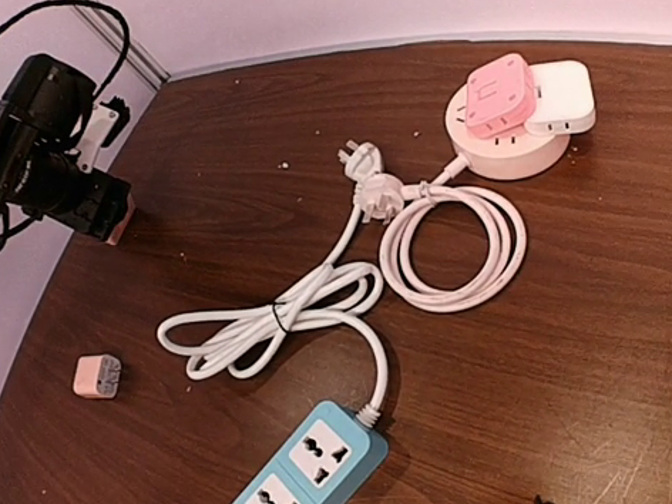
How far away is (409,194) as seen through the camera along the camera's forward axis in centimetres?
36.9

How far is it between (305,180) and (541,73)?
23.7 cm

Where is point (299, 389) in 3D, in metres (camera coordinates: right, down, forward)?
(-0.028, 0.103, 0.353)

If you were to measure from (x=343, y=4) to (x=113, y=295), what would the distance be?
1.407 ft

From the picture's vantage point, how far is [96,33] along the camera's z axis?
2.232 ft

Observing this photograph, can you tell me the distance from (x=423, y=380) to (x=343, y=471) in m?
0.08

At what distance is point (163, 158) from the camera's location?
613 mm

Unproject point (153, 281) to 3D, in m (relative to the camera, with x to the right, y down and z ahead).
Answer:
(-0.198, 0.030, 0.497)

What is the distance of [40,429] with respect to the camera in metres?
0.48

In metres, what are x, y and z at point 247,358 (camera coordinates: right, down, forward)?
(-0.074, 0.088, 0.391)

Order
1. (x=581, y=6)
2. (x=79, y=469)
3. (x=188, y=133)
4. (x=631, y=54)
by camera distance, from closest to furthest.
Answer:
(x=631, y=54), (x=581, y=6), (x=79, y=469), (x=188, y=133)

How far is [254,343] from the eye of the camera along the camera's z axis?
0.36 m

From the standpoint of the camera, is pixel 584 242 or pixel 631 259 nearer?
pixel 631 259

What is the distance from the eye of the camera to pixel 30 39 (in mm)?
590

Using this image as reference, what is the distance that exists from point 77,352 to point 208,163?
274 mm

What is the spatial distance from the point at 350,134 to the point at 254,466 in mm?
314

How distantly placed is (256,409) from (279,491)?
0.281ft

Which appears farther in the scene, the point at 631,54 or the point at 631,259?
the point at 631,54

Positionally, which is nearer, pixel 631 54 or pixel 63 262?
pixel 631 54

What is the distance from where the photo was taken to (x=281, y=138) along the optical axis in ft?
1.68

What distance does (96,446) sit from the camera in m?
0.42

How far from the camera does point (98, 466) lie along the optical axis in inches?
16.08

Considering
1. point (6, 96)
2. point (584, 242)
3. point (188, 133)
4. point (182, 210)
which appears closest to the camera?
point (584, 242)
